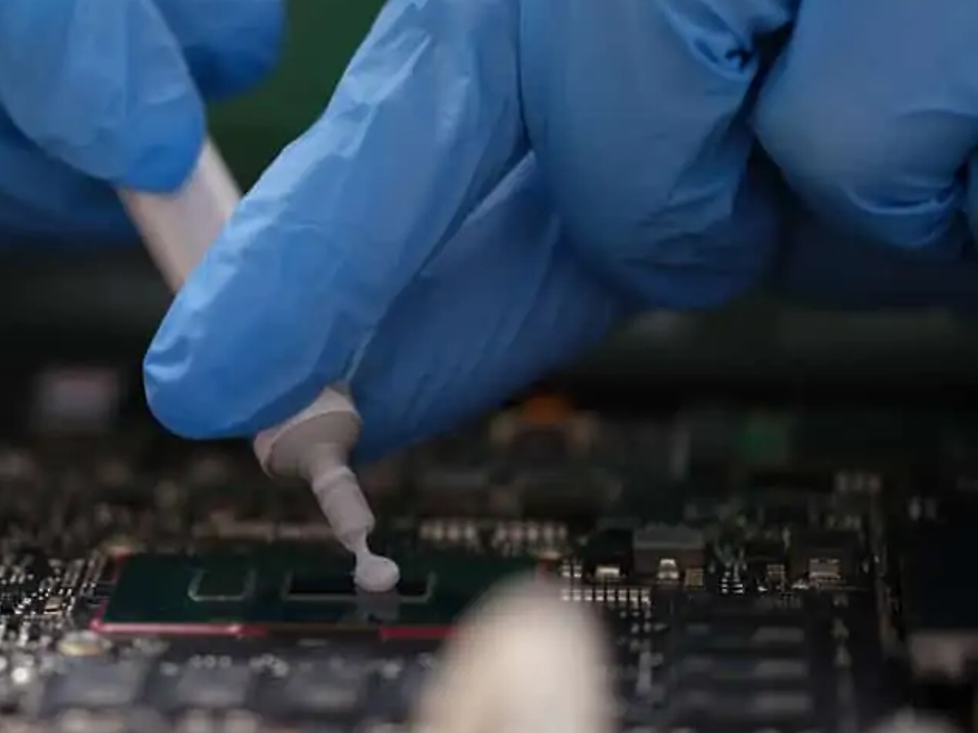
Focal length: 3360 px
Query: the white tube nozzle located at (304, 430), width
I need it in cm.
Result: 1.0 cm
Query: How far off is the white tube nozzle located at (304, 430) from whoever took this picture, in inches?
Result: 13.4 in
